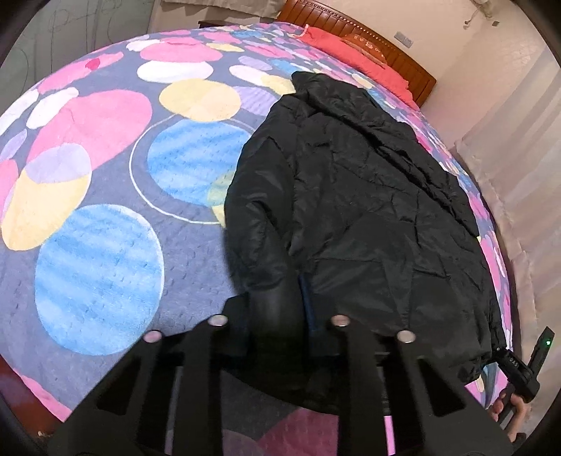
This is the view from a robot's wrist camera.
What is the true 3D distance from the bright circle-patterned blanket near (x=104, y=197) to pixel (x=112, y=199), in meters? 0.007 m
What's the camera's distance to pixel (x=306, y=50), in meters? 0.795 m
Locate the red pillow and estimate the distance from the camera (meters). (x=350, y=53), 1.018 m
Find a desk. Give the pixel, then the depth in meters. not visible
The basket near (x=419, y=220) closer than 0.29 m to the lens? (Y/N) not in view
